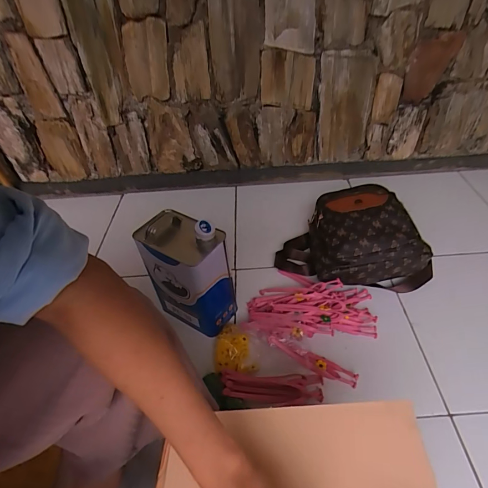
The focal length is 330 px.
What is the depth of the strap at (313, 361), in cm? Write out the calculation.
Endpoints: (267, 339), (357, 384)
Real size ≈ 20.4 cm
Size in the image = √((357 - 267)² + (384 - 339)²) = 101 px
Depth = focal length · real size / size in the image = 330 · 20.4 / 101 = 66.7 cm
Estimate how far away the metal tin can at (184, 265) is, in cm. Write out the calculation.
Endpoints: (163, 210), (216, 336)
Real size ≈ 29.2 cm
Size in the image = √((216 - 163)² + (336 - 210)²) = 137 px
Depth = focal length · real size / size in the image = 330 · 29.2 / 137 = 70.3 cm
